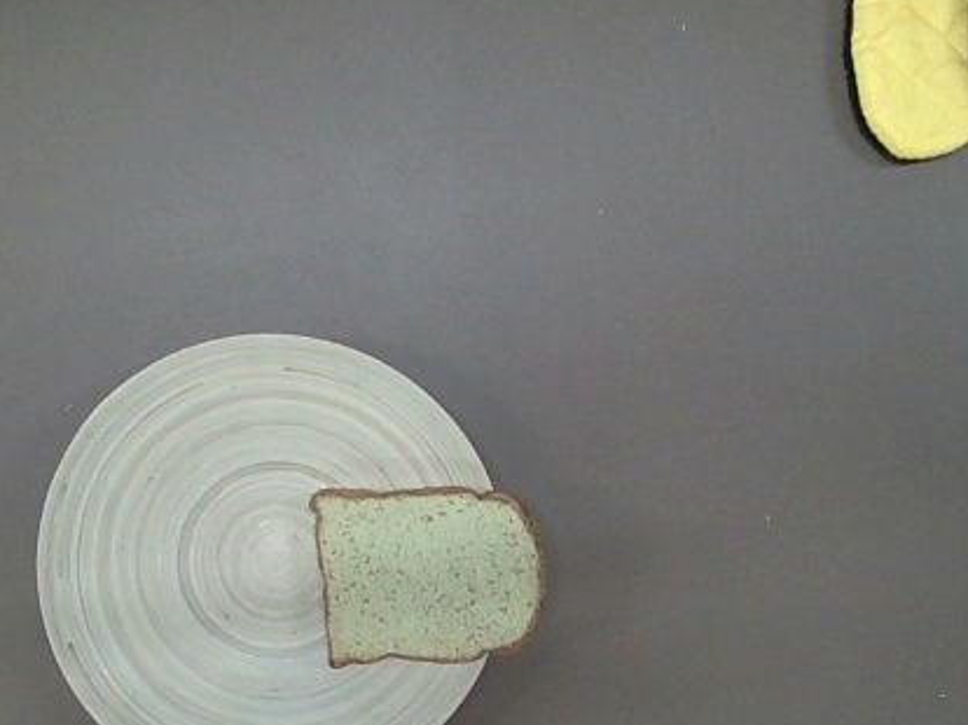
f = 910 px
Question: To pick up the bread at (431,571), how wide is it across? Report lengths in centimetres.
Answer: approximately 13.9cm

